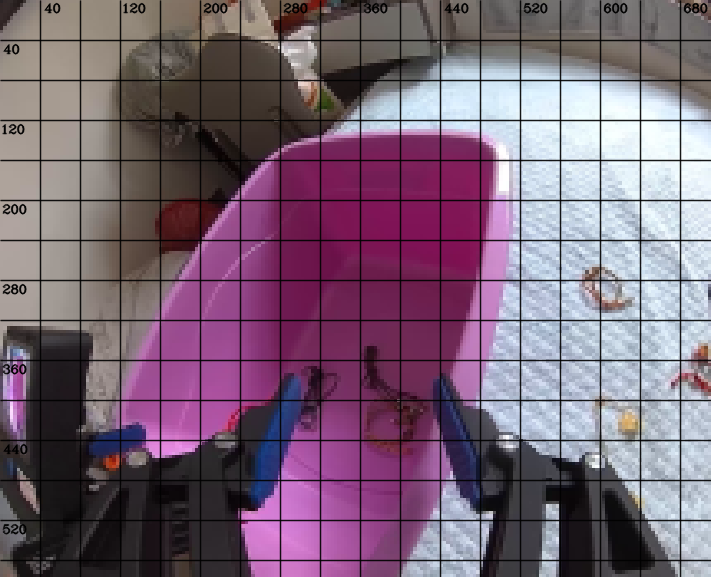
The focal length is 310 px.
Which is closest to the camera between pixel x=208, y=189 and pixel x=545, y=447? Pixel x=545, y=447.
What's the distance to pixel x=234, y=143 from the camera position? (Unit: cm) 86.6 cm.
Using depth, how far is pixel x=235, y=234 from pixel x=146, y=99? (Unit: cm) 99.3 cm.
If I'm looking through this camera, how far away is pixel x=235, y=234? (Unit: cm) 29.0 cm.
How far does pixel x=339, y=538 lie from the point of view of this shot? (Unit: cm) 24.0 cm.
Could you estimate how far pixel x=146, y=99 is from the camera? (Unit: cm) 74.6 cm.
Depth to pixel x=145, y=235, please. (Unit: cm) 101.0 cm.
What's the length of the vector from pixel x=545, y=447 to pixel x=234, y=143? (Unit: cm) 106.3 cm.
